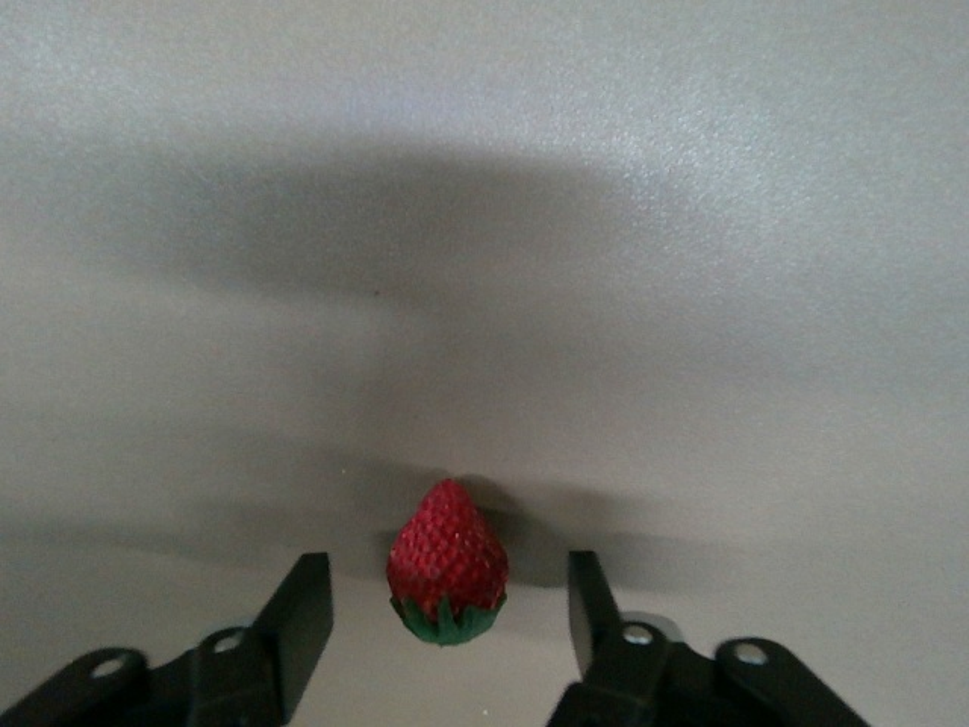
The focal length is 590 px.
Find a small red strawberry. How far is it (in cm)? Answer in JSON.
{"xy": [448, 561], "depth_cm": 14.0}
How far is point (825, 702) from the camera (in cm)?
9.2
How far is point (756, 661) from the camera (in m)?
0.101
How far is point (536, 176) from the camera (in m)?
0.136
